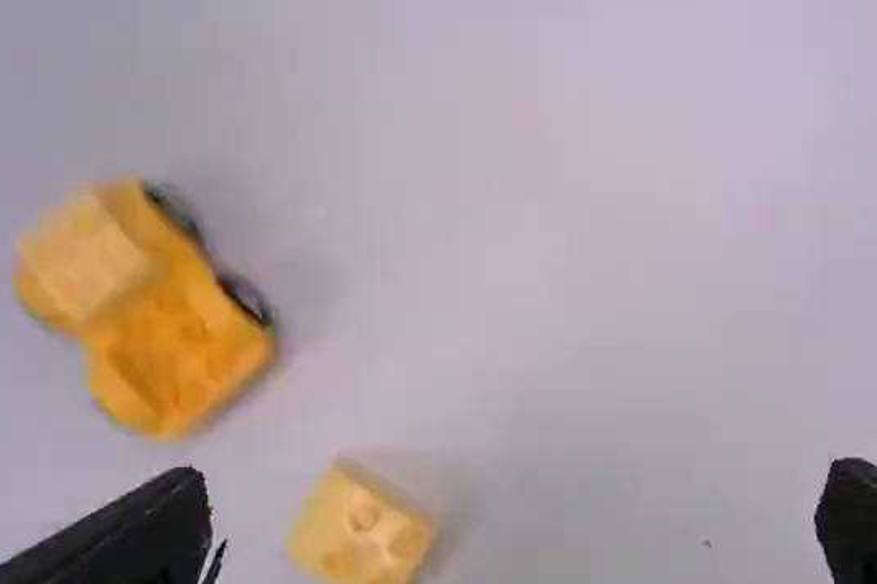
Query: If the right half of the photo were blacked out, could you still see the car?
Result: Yes
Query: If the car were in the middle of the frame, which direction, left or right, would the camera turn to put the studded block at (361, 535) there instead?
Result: Right
